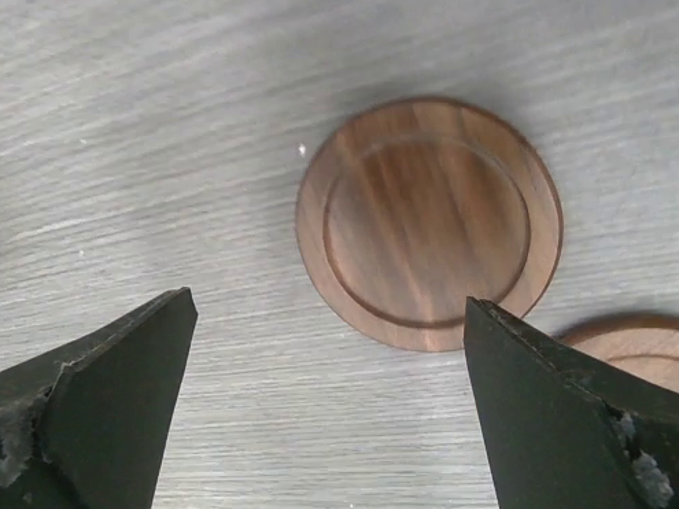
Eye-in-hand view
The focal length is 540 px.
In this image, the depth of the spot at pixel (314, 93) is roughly 7.1 inches.
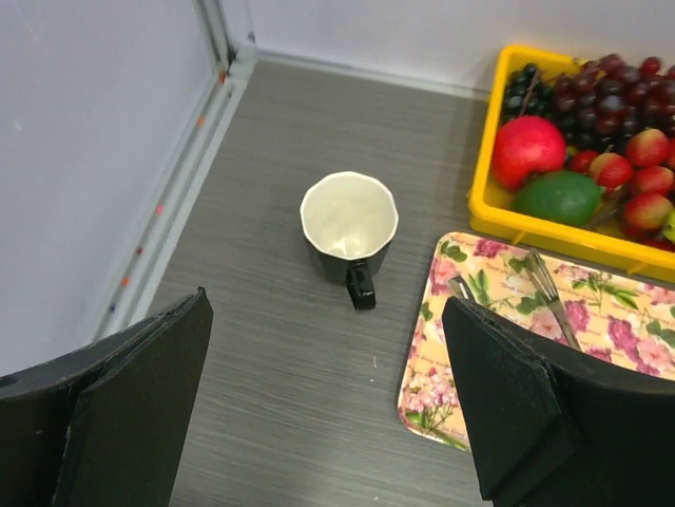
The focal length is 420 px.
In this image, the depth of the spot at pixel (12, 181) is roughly 13.1 inches.
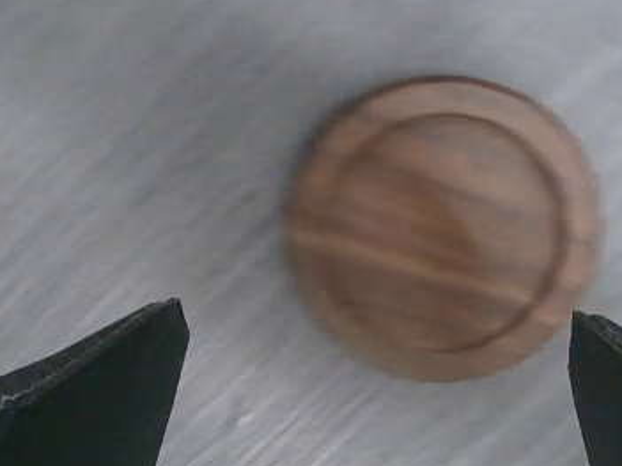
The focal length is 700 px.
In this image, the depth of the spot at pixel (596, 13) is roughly 7.4 inches.
